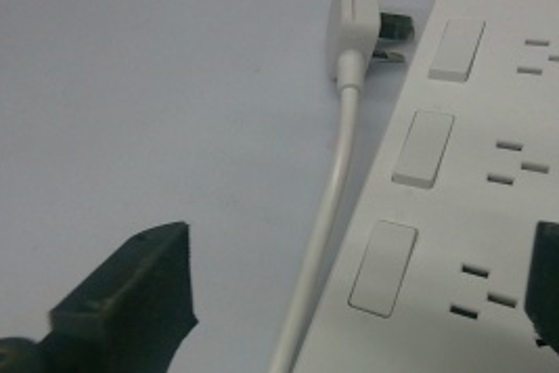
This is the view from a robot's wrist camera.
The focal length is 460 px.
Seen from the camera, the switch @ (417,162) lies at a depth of 15 cm.
